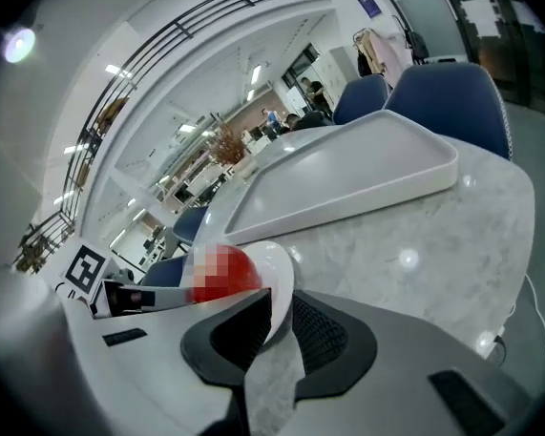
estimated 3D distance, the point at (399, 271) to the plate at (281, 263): 0.127 m
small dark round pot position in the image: not in frame
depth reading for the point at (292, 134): 0.723 m
